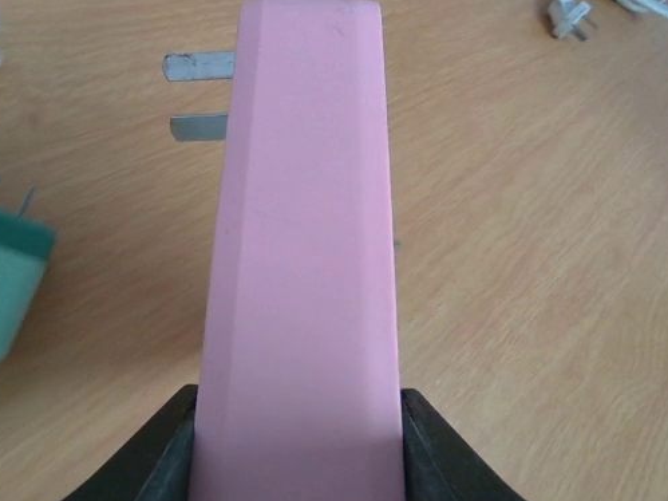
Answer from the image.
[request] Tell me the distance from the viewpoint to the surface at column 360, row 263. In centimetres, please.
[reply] 8.6 cm
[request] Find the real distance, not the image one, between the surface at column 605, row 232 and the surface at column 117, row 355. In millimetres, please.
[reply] 367 mm
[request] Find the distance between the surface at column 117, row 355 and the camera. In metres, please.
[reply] 0.196 m
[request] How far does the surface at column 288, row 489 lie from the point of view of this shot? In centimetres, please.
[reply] 7.2 cm
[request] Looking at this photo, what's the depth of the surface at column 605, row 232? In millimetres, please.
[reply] 414 mm
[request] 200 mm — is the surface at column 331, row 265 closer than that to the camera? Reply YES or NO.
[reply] YES
